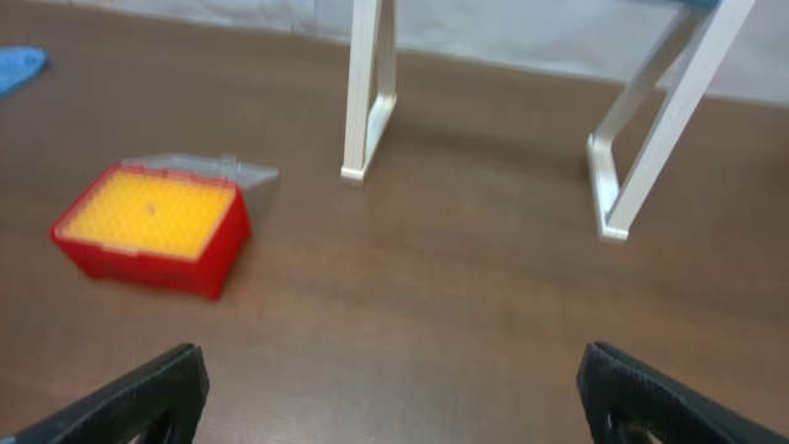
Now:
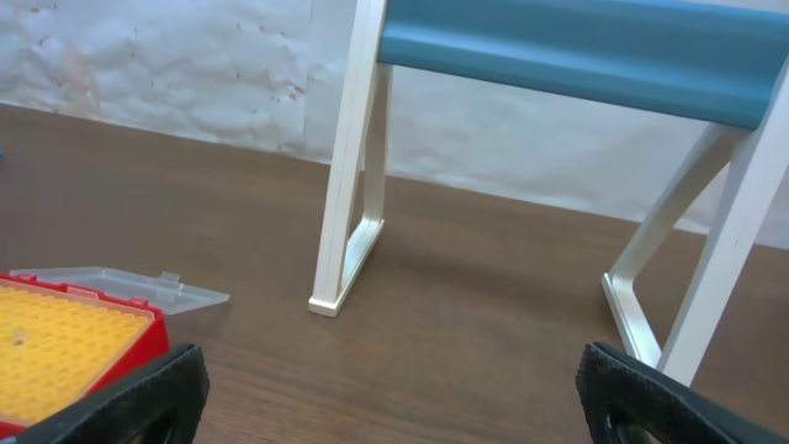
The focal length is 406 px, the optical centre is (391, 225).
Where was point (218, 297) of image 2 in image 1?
[270, 172]
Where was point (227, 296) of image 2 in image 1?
[277, 170]
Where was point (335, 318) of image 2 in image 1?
[362, 186]
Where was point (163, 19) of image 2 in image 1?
out of view
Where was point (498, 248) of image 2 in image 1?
[499, 118]
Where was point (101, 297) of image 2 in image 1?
[193, 177]
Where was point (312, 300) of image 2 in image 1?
[343, 169]
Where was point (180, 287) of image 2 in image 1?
[239, 166]
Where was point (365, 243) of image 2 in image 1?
[382, 118]
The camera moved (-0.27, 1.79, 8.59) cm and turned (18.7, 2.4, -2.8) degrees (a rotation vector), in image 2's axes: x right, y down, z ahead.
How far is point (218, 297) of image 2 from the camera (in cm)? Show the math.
Match in image 1: (270, 172)
Lens distortion: small
Without the rotation = (270, 172) rotated by (-18.7, -2.4, 2.8) degrees = (249, 300)
Shift in x = 249 − 218 = 31 px
Pixels from centre = 249 − 391 = -142 px
Depth = (focal length × move right − pixels from centre × move ahead) / shift = (406 × (-0.27) − (-142) × 8.59) / 31 = (-109.62 − (-1219.78)) / 31 = 1110.16 / 31 = 35.8 cm
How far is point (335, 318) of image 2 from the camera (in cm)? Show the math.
Match in image 1: (362, 186)
Lens distortion: small
Without the rotation = (362, 186) rotated by (-18.7, -2.4, 2.8) degrees = (343, 319)
Shift in x = 343 − 335 = 8 px, too small to triangulate
Depth by eye ≈ 35.5 cm
